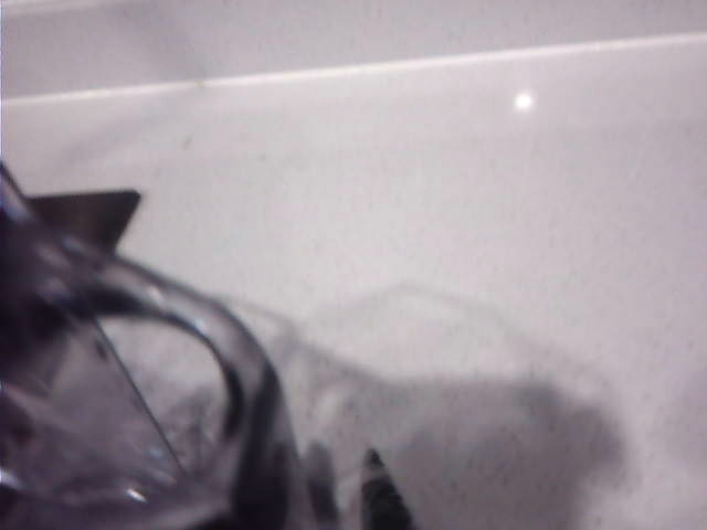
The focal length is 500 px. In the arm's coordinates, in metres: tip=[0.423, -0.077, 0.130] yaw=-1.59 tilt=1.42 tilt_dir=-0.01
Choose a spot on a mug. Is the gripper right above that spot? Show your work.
Mug: at (132, 409)
Spot straight below the gripper: below the image
Gap right in the image ≈ -0.067 m
Gap up in the image ≈ 0.040 m
Image right, in the arm's axes = (cos(yaw), sin(yaw)) = (cos(-1.59), sin(-1.59)) = (-0.019, -1.000)
Image up, in the arm's axes = (-sin(yaw), cos(yaw)) = (1.000, -0.019)
Move = gap right · image right + gap up · image up = -0.067 · (-0.019, -1.000) + 0.040 · (1.000, -0.019) = (0.041, 0.066) m
New position = tip + move = (0.423, -0.077) + (0.041, 0.066) = (0.464, -0.011) m
Length of the move = √(0.041² + 0.066²) = 0.078 m
Lined up (within 0.02 m)? 0.078 ≥ 0.02, so no
